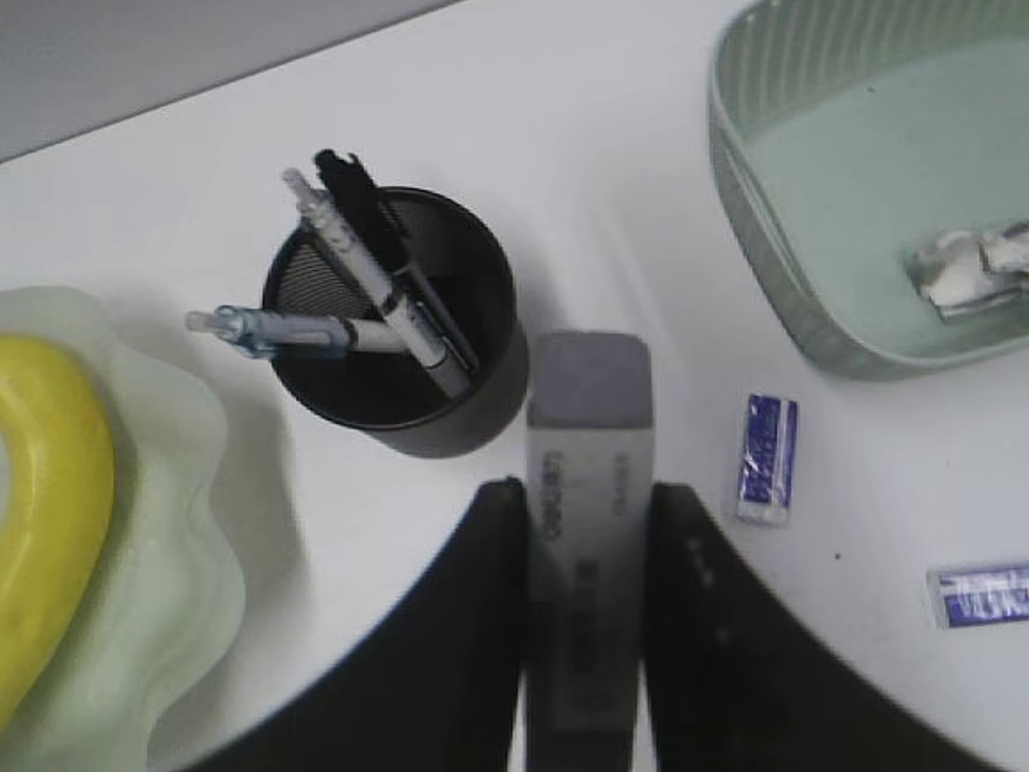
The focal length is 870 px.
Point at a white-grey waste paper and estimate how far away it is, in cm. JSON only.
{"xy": [969, 274], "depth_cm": 36.8}
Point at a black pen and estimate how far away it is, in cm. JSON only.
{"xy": [359, 196], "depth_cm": 29.0}
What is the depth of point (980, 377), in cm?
37.2
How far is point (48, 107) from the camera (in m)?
0.396
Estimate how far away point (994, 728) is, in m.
0.338
